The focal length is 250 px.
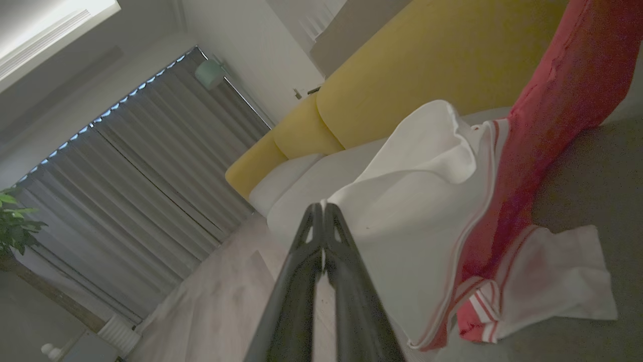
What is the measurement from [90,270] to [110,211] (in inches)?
27.63

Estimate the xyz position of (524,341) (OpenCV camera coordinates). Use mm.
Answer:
(190, 140, 218)

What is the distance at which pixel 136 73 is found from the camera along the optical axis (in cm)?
274.9

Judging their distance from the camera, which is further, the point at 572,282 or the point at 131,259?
the point at 131,259

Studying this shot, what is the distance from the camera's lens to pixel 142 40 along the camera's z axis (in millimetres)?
2613

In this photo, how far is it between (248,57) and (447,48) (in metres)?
2.041

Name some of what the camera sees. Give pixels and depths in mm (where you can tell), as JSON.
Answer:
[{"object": "garment", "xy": [517, 201]}, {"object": "white sleeve", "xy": [552, 276], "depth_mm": 234}]

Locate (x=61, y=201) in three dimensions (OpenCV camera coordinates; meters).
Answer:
(-2.842, 0.105, 2.538)

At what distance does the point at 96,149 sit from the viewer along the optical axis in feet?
8.695

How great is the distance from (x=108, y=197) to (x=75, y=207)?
34.3 cm

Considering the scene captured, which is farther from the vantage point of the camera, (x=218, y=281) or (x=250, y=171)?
(x=250, y=171)

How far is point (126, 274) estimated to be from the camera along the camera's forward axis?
279.8 cm

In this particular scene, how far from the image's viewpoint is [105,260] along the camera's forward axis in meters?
2.715

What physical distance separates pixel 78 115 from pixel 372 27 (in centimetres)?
324.8

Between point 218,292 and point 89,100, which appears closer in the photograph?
point 218,292

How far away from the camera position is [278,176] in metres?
2.001

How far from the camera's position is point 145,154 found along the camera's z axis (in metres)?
2.833

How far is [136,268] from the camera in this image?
283.7 cm
